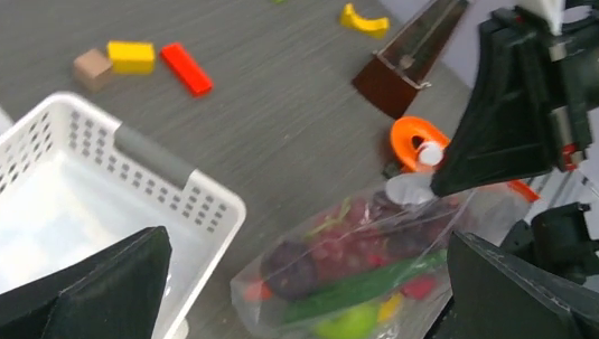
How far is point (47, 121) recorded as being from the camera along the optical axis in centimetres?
45.7

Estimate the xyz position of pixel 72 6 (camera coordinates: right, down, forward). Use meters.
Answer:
(-0.283, -0.204, 0.610)

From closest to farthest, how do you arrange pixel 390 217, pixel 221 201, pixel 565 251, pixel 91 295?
pixel 91 295 < pixel 390 217 < pixel 221 201 < pixel 565 251

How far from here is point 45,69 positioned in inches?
21.74

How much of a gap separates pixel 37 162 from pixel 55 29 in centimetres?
19.1

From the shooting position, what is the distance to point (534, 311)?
0.289 ft

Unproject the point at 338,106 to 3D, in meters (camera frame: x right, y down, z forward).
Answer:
(0.057, -0.090, 0.699)

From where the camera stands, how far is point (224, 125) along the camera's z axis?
0.606 m

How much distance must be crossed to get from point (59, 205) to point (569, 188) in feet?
2.510

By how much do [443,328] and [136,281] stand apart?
1.728 feet

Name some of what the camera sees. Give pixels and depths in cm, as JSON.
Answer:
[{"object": "long green vegetable", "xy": [366, 286], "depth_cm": 39.2}]

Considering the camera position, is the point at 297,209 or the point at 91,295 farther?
the point at 297,209

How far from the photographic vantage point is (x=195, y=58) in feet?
2.109

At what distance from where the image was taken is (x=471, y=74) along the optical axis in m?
0.837

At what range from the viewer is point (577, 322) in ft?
0.247

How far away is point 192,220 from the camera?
1.650 feet

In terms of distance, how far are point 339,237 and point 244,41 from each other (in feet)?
1.298

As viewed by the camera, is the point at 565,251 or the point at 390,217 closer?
the point at 390,217
